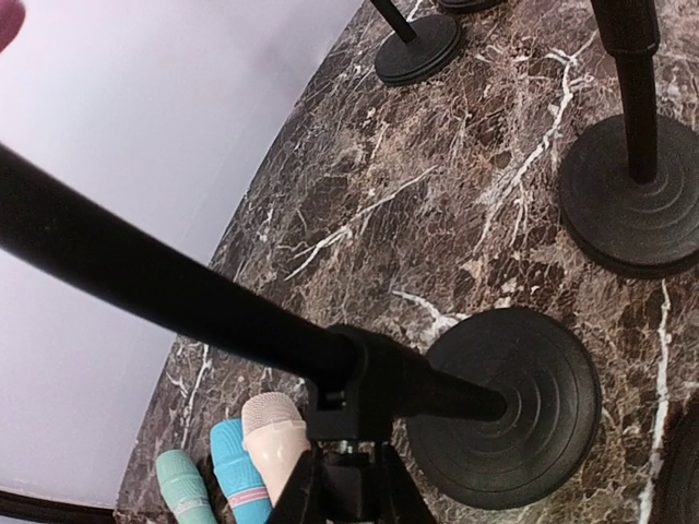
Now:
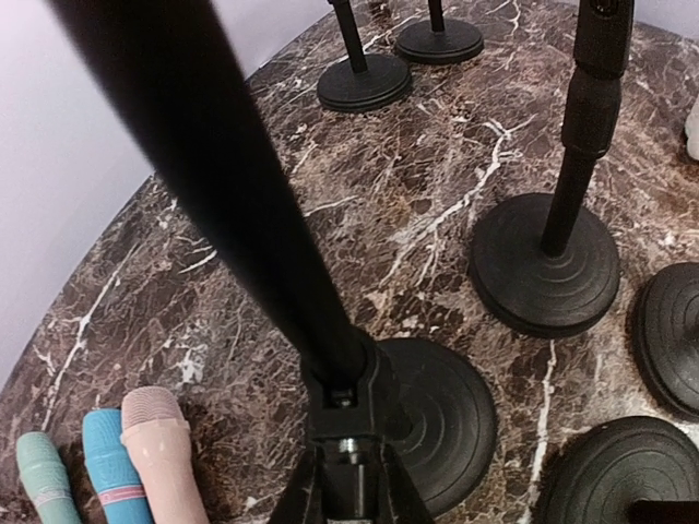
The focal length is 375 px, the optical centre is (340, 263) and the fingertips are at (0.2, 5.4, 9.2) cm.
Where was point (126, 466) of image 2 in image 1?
[250, 470]
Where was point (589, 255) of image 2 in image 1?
[686, 173]
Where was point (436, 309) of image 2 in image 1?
[534, 267]
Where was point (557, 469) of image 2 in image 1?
[680, 432]
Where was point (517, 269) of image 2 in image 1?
[608, 206]
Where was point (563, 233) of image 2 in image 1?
[646, 152]
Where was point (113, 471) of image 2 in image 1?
[238, 476]
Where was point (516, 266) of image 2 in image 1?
[606, 203]
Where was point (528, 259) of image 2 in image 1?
[618, 192]
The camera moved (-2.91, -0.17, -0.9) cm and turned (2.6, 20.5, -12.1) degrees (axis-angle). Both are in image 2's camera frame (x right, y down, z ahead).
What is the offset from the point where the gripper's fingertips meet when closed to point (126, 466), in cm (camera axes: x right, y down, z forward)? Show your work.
Match in image 1: (250, 470)
Lens distortion: too large to triangulate
Estimated depth ≈ 19.6 cm
Right of the camera ≈ -14.3 cm
Down from the camera ≈ 13.6 cm
From the fingertips = (right, down, depth) − fingertips = (-14.3, 13.6, 19.6) − (0.2, 5.4, 9.2) = (-14.5, 8.2, 10.4) cm
If I closed now, would that point be between the fingertips? no
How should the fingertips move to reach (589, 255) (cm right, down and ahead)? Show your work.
Match in image 1: (686, 173)
Lens distortion: too large to triangulate
Estimated depth ≈ 20.8 cm
Right of the camera ≈ 16.2 cm
Down from the camera ≈ -0.5 cm
From the fingertips = (right, down, depth) − fingertips = (16.2, -0.5, 20.8) − (0.2, 5.4, 9.2) = (16.0, -5.9, 11.6) cm
If I closed now, would that point be between the fingertips? no
